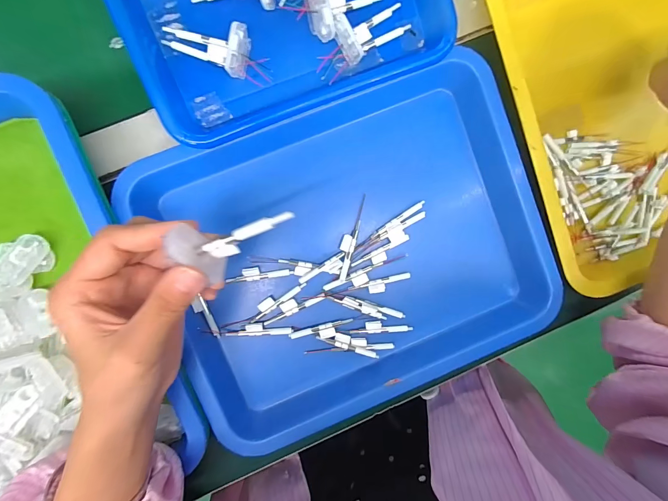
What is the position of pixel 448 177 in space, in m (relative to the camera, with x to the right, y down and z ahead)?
(0.108, -0.068, 0.304)

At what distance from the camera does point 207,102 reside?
273mm

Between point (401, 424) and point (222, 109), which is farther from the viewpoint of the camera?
point (401, 424)

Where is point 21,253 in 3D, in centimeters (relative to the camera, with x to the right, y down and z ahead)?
(-23.9, 0.3, 24.9)

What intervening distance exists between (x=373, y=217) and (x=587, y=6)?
292mm

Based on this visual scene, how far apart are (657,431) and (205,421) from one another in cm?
32.3

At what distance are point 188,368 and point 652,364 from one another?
370 millimetres

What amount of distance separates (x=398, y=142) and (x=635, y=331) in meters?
0.251

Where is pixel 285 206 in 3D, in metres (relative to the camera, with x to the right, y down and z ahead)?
(-0.045, -0.041, 0.303)

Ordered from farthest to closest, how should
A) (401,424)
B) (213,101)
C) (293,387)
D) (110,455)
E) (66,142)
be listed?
(401,424) > (293,387) > (213,101) > (66,142) > (110,455)

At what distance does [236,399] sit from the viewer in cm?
29.7

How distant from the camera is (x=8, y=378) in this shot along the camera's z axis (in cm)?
25.0

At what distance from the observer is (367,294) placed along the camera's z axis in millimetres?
303

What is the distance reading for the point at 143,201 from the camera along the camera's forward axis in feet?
0.875

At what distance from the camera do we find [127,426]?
0.612 feet

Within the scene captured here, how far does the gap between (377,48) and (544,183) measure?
189mm

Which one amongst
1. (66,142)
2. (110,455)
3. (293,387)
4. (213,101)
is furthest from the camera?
(293,387)

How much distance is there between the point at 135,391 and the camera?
6.63 inches

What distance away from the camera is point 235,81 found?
27.1 cm

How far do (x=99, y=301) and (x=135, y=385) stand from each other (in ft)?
0.155

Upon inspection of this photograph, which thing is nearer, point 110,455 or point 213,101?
point 110,455

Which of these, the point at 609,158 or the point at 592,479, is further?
the point at 609,158

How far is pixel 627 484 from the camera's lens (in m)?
0.186
